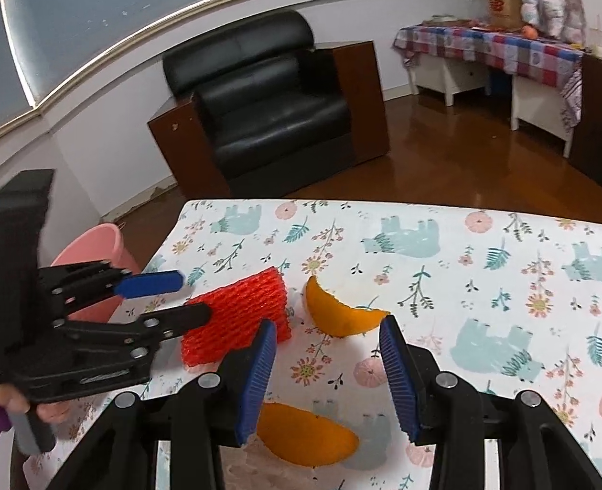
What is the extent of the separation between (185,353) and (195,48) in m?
1.575

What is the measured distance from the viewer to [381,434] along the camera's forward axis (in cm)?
14.0

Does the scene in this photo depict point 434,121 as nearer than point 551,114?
No

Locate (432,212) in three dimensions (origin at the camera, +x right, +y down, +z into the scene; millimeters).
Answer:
(114, -29, 237)

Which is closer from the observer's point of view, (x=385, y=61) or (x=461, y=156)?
(x=461, y=156)

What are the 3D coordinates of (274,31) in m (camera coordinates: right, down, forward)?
(-0.169, -1.120, 1.250)

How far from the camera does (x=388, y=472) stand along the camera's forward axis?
122mm

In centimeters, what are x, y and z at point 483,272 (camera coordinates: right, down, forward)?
(13.6, 2.0, 19.0)

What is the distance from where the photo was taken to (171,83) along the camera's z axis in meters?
1.250

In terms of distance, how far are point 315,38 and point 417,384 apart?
1.911 m

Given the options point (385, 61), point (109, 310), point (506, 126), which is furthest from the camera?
point (385, 61)

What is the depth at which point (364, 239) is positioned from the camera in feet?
0.821

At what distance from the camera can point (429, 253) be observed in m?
0.219

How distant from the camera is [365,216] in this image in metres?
0.262

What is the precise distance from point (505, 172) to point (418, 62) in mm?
1141

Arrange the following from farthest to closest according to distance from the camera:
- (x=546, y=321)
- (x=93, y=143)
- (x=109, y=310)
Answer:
(x=93, y=143)
(x=109, y=310)
(x=546, y=321)

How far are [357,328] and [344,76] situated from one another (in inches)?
42.17

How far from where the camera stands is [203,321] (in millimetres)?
196

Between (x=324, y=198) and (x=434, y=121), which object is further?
(x=434, y=121)

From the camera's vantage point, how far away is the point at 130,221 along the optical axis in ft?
5.461

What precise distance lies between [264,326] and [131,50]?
70.80 inches

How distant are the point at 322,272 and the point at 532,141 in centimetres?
153.9

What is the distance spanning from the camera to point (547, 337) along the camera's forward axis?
137mm
